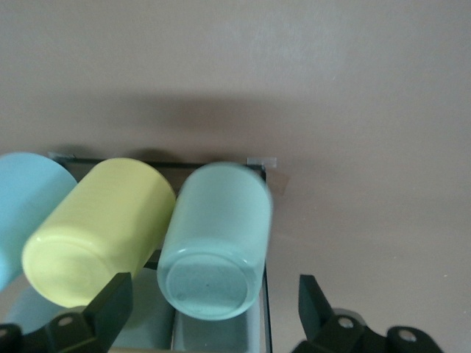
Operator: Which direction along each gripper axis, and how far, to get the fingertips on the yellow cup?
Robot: Left 60 millimetres / up 33 millimetres / back 8 millimetres.
